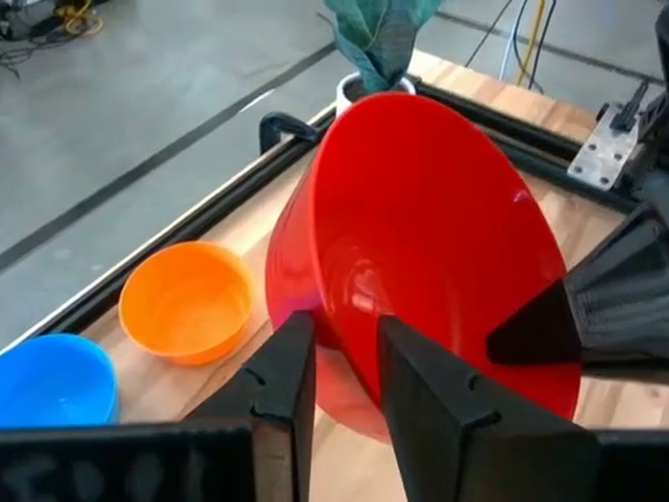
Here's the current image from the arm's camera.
what's the side-to-side gap from the fingers to the blue bowl located at (48,385)
In centimetres, please. Roughly is fine. left by 23
what's the side-to-side gap from the fingers to the orange bowl located at (187,293)
In centimetres, please. Roughly is fine. left by 13
what's the side-to-side gap from the fingers to the red mini bowl located at (413,239)
In centimetres, please. Roughly is fine. right by 3
what's the forward distance to the orange bowl located at (187,293) from the fingertips along the gripper's axis
In centimetres, please. Roughly is fine. 31
How far forward along the approach axis does the red mini bowl located at (413,239) sit relative to the gripper's fingertips? In centimetres, please. Roughly is fine. 8
How far is the blue bowl located at (48,385) in front of your fingers, counting only the gripper's forward direction? In centimetres, please. Roughly is fine. 22
